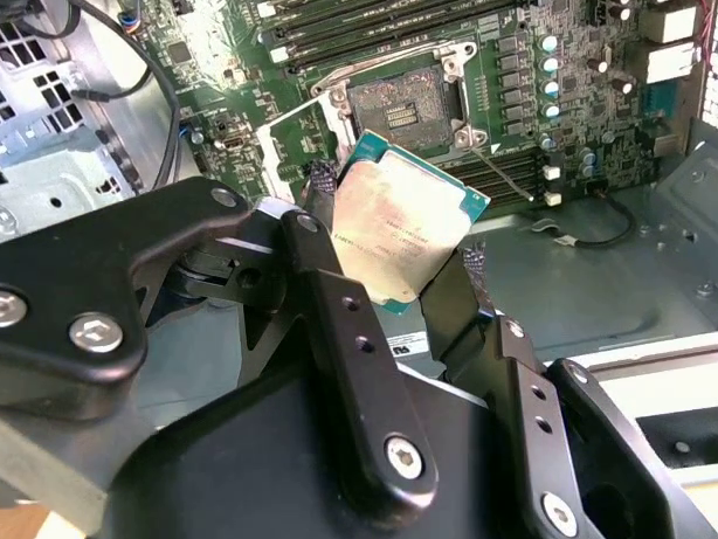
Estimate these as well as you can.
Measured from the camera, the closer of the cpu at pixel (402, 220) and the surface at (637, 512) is the surface at (637, 512).
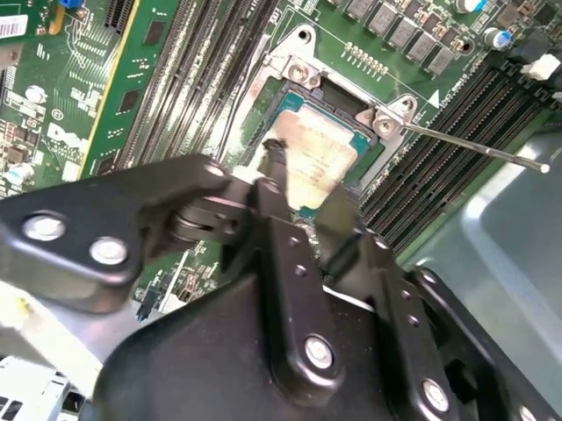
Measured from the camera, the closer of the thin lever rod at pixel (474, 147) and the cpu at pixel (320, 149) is the thin lever rod.
